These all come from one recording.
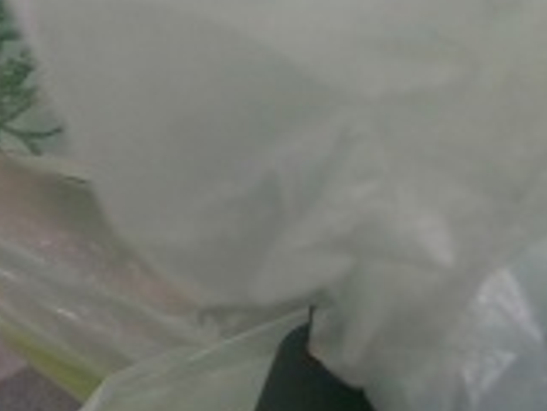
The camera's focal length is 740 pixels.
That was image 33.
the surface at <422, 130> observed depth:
2.7 in.
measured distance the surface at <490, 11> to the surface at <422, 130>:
0.5 in.
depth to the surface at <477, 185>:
2.7 in.
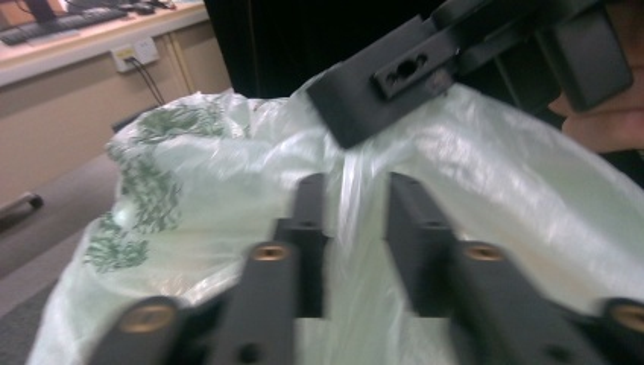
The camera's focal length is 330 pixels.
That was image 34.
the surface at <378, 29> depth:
45.6 in.
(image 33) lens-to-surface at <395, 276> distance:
2.8 in.
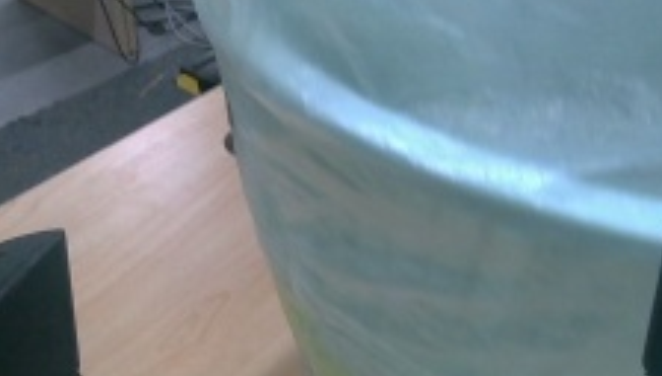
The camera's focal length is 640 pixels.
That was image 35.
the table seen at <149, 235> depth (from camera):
18.2 in.
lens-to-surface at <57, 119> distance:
61.1 in.
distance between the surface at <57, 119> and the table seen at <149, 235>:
48.7 in.
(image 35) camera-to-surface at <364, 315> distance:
7.2 in.
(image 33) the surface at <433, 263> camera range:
2.7 in.
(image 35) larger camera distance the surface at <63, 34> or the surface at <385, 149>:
The surface at <63, 34>.
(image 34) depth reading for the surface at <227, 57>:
57.4 in.
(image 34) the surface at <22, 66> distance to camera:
41.8 in.
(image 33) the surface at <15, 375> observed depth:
62.8 in.
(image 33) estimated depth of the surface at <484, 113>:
2.6 in.
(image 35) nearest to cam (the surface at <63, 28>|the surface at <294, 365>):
The surface at <294, 365>.
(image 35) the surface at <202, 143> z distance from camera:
21.6 in.
